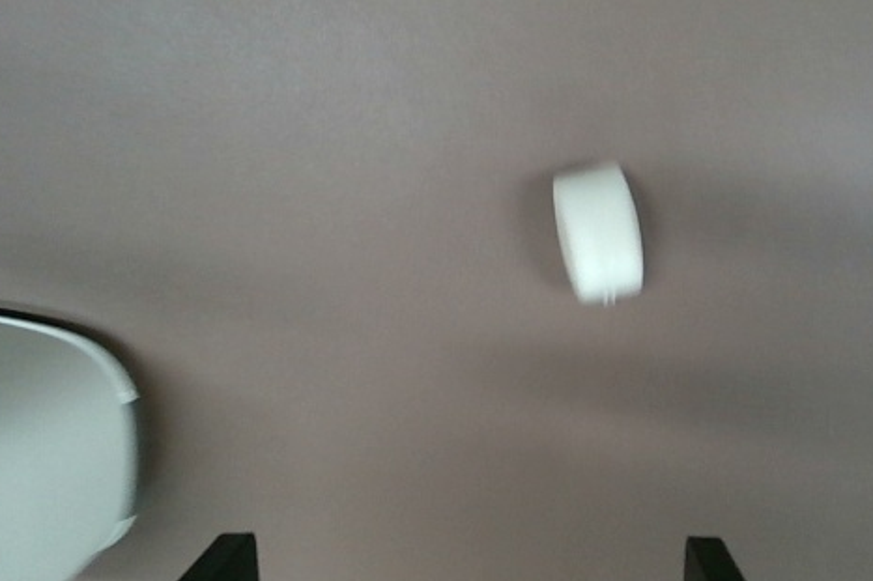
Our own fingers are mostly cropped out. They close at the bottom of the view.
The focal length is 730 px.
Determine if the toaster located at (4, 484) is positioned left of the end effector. Yes.
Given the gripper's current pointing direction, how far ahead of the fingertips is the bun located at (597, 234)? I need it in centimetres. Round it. About 19 cm.
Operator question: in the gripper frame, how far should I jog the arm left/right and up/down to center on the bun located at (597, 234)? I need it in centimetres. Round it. Right: 5 cm, up: 8 cm.
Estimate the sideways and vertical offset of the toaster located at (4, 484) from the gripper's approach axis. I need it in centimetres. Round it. Left: 22 cm, down: 3 cm.
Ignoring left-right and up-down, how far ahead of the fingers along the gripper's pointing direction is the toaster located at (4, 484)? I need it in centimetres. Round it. About 15 cm.
